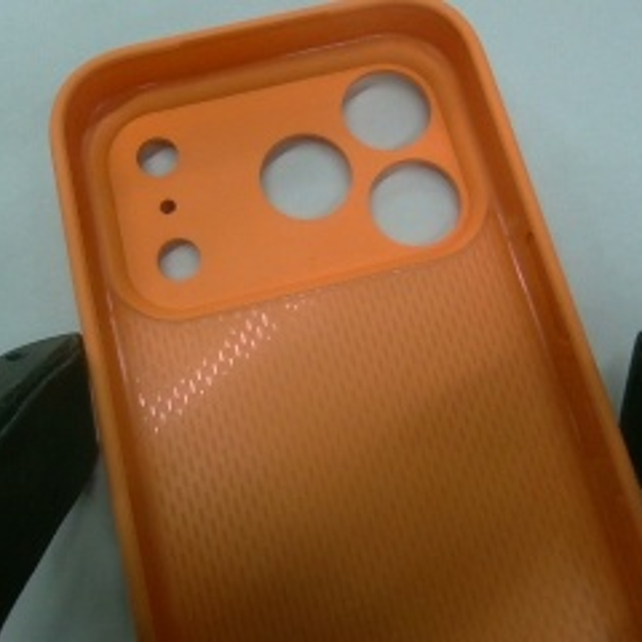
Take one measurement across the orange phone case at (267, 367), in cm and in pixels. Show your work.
Actual size: about 7.4 cm
Endpoints: (98, 399), (574, 310)
Size in pixels = sqrt((574 - 98)^2 + (399 - 310)^2) = 484 px
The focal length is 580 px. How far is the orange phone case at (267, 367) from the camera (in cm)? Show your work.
Depth = focal length * actual size / size in pixels = 580 * 7.4 / 484 = 8.9 cm
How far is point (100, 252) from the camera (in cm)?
9.8
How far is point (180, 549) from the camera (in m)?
0.090
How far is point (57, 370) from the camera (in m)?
0.076
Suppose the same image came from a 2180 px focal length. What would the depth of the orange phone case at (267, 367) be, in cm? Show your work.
Depth = focal length * actual size / size in pixels = 2180 * 7.4 / 484 = 33.3 cm
